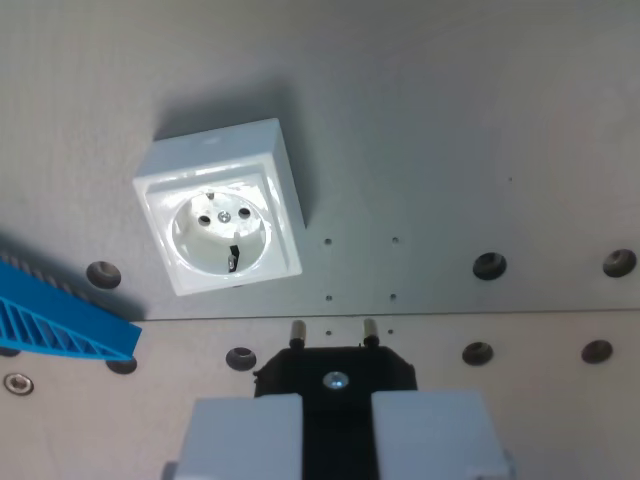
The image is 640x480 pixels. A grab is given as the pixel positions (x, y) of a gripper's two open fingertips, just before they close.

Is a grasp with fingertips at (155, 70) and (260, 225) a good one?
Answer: No

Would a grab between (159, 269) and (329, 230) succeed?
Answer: Yes

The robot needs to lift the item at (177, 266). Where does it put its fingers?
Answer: [[144, 228], [316, 176]]

